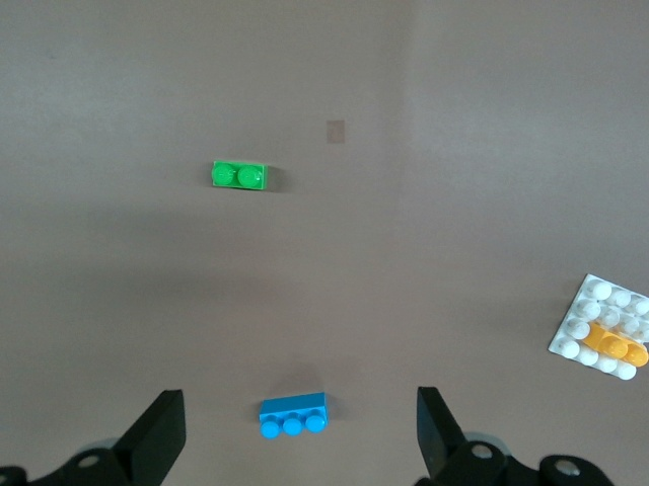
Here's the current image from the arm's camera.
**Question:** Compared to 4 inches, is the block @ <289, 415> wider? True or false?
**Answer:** False

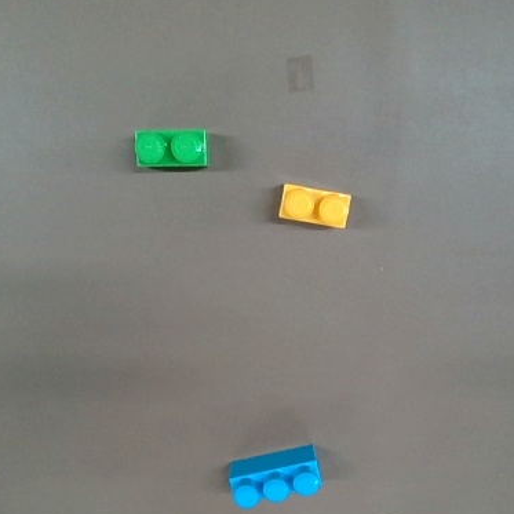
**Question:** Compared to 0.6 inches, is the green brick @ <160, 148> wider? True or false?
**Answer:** True

